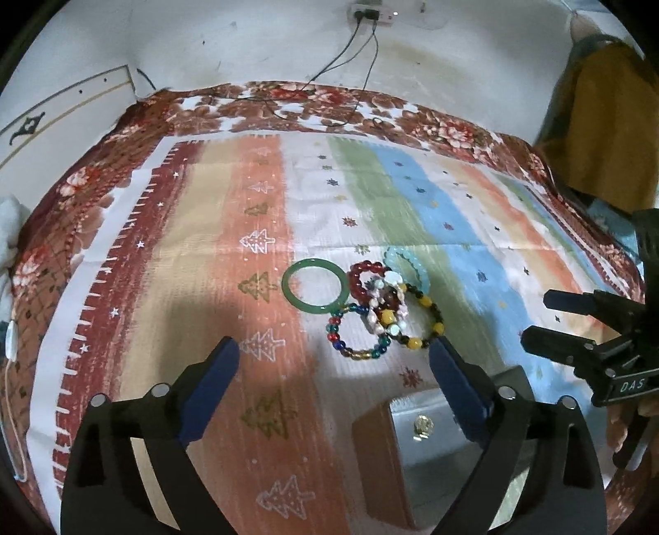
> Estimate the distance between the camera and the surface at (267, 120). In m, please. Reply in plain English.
The distance from the camera to the surface at (267, 120) is 0.608 m.
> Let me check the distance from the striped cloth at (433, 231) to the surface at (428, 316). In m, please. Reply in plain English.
The distance separating the striped cloth at (433, 231) and the surface at (428, 316) is roughly 0.178 m.
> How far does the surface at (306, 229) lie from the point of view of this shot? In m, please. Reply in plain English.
From the viewpoint of this photo, the surface at (306, 229) is 0.337 m away.
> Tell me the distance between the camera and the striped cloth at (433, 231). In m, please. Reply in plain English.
Seen from the camera, the striped cloth at (433, 231) lies at a depth of 0.397 m.
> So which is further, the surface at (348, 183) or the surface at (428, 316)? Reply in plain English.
As for the surface at (348, 183) and the surface at (428, 316), the farther away is the surface at (348, 183).
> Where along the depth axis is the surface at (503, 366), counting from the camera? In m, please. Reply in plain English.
The range from the camera to the surface at (503, 366) is 0.241 m.
